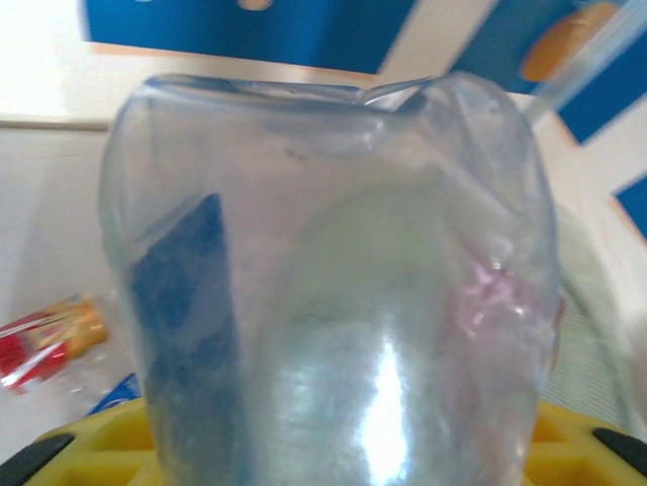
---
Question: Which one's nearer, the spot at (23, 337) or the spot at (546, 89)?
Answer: The spot at (23, 337).

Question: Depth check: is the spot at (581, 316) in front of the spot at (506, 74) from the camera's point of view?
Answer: Yes.

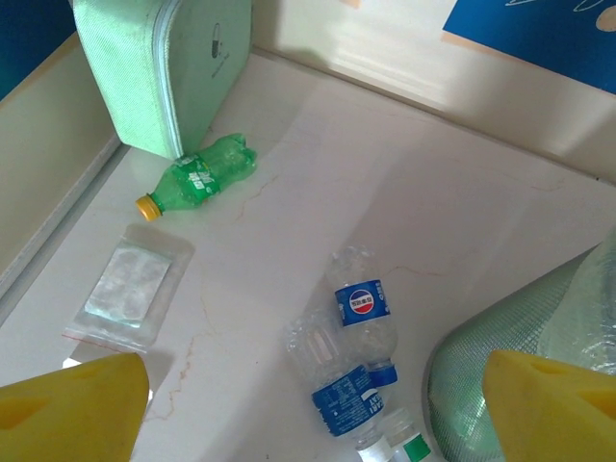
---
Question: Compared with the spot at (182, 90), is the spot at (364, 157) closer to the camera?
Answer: No.

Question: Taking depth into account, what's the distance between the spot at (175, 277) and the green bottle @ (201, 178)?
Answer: 0.123 metres.

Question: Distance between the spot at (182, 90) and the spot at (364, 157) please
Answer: 0.289 metres.

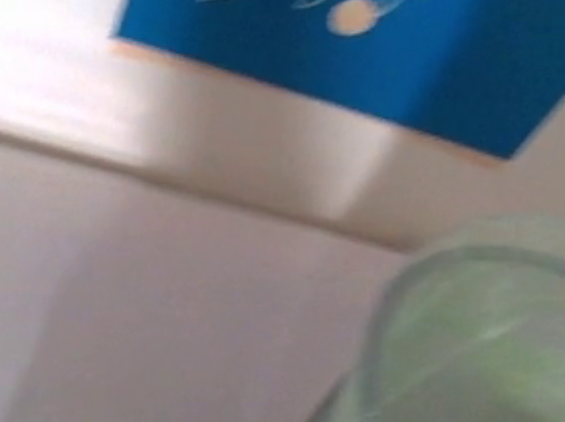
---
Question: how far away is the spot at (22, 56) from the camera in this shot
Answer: 0.693 metres.

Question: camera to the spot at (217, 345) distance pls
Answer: 0.666 metres.

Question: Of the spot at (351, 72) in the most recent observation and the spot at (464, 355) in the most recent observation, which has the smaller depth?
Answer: The spot at (464, 355) in the most recent observation.

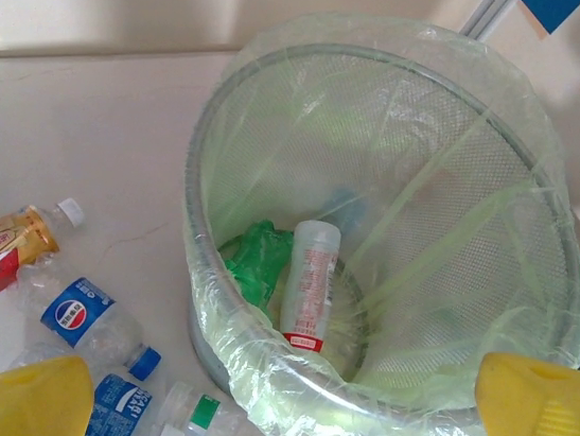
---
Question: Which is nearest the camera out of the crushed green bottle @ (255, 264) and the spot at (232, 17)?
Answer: The crushed green bottle @ (255, 264).

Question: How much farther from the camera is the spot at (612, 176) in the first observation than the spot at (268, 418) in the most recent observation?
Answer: 0.521 metres.

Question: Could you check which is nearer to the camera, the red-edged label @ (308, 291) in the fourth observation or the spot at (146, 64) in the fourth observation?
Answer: The red-edged label @ (308, 291) in the fourth observation.

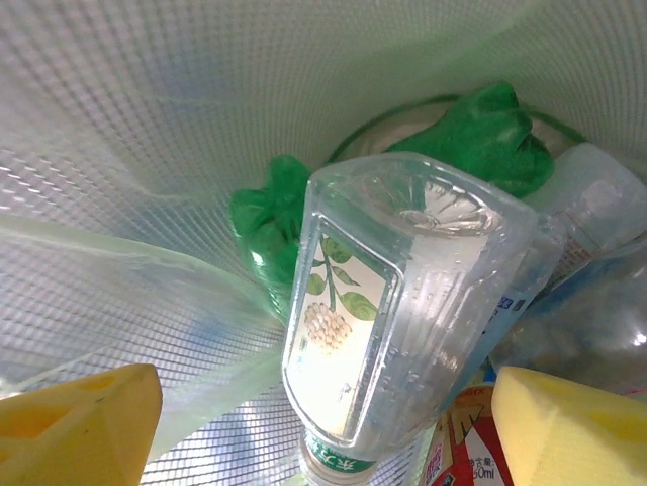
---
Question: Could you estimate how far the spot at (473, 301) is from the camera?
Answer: 0.108 metres.

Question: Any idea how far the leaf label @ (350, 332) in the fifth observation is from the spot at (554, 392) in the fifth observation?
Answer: 0.054 metres.

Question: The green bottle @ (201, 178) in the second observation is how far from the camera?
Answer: 0.459 metres.

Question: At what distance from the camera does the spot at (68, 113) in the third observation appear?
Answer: 0.741 metres.

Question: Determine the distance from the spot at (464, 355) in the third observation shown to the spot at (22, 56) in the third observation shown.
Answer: 0.463 metres.

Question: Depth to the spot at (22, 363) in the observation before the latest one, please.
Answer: 0.365 metres.

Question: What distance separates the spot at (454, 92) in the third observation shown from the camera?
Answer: 0.769 metres.

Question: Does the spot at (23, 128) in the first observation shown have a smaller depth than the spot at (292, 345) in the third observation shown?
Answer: Yes.

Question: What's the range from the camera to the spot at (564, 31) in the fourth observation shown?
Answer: 0.734 metres.

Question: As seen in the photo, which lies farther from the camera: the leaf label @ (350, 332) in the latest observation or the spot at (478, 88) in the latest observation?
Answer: The spot at (478, 88) in the latest observation.

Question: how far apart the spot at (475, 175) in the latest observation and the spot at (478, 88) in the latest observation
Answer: 0.048 metres.

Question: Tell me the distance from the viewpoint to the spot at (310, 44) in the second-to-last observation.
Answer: 0.304 metres.

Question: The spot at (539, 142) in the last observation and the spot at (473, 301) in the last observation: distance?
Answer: 0.131 metres.

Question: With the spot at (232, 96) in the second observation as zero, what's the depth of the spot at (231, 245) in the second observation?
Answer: -0.113 metres.

